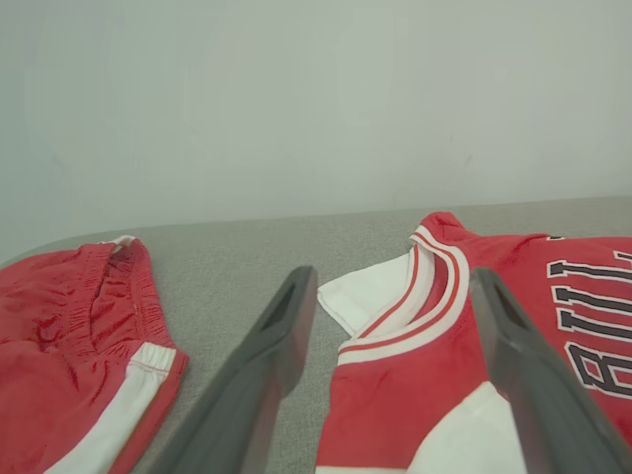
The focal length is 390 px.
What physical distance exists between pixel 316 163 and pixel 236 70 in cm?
15.5

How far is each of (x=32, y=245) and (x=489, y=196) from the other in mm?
711

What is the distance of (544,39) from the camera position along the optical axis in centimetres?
51.1

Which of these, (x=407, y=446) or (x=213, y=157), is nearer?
(x=407, y=446)

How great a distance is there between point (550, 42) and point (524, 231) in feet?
1.083

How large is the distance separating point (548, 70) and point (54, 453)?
674mm

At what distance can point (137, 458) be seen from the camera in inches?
8.00

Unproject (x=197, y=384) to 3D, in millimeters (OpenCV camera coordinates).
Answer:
(-71, 89, 240)

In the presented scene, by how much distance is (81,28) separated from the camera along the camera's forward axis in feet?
1.661

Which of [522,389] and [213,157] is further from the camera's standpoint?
[213,157]

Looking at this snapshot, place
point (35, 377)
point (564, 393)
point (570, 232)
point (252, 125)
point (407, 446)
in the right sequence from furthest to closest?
point (252, 125), point (570, 232), point (35, 377), point (407, 446), point (564, 393)

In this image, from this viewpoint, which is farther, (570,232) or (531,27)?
(531,27)

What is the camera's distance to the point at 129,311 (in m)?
0.294

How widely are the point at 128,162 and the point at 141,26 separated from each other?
0.566ft

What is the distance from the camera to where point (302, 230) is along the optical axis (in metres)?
0.404

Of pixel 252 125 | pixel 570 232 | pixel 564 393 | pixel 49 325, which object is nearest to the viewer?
pixel 564 393

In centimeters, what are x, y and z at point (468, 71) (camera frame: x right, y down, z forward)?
(21.5, -23.6, 53.0)

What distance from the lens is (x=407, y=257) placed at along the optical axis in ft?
1.080

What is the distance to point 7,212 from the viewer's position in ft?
1.985

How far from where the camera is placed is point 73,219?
0.612 meters

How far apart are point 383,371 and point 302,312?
14.2cm

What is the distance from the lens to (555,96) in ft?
1.789

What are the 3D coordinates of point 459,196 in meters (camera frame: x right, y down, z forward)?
(0.238, -0.070, 0.613)
